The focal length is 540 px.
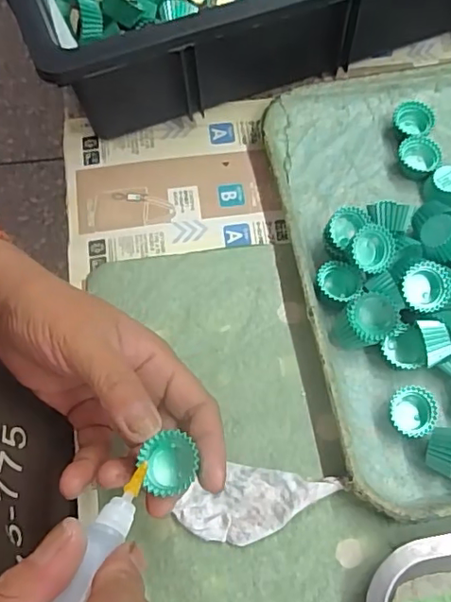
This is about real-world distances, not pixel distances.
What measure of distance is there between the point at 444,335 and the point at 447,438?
0.068 m

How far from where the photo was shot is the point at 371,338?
349 mm

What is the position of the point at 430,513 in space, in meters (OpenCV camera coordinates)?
(0.126, 0.131, 0.304)

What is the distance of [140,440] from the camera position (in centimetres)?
26.7

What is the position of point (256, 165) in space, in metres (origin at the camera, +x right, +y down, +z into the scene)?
(0.028, -0.104, 0.444)

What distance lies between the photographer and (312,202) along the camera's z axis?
1.385ft

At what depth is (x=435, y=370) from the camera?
35.5 centimetres

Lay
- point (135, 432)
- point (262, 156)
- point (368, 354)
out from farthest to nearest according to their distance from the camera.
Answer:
1. point (262, 156)
2. point (368, 354)
3. point (135, 432)

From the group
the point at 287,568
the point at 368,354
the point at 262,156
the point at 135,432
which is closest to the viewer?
the point at 135,432

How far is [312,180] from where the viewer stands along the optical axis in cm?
43.0

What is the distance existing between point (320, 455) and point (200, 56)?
0.283 meters

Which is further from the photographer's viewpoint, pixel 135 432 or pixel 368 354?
pixel 368 354

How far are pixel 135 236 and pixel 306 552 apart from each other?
10.17 inches

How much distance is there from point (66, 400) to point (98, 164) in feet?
0.689

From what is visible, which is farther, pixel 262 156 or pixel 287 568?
pixel 262 156

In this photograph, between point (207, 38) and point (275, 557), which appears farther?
point (207, 38)

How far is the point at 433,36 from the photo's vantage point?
49.3 cm

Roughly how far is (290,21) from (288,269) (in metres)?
0.169

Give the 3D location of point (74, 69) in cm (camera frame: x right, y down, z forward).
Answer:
(-9.2, -14.1, 36.6)

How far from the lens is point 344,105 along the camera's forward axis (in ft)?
1.482

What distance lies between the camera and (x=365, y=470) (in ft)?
1.059

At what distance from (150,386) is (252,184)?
0.206 meters

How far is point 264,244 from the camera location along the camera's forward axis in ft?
1.349
